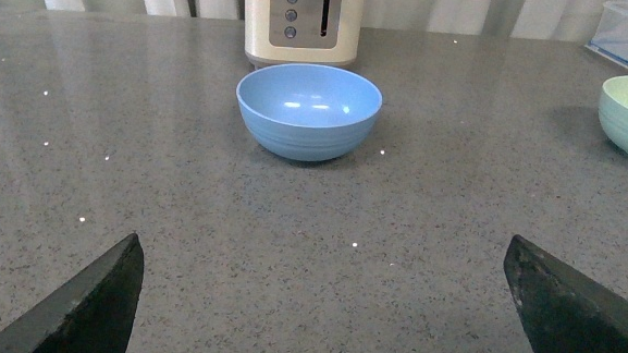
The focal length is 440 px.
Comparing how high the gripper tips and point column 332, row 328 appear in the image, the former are higher.
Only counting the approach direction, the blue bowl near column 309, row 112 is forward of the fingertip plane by 35.9 centimeters.
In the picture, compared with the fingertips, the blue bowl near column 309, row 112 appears higher.
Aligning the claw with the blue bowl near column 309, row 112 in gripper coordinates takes 2.5 centimeters right and 12.5 centimeters down.
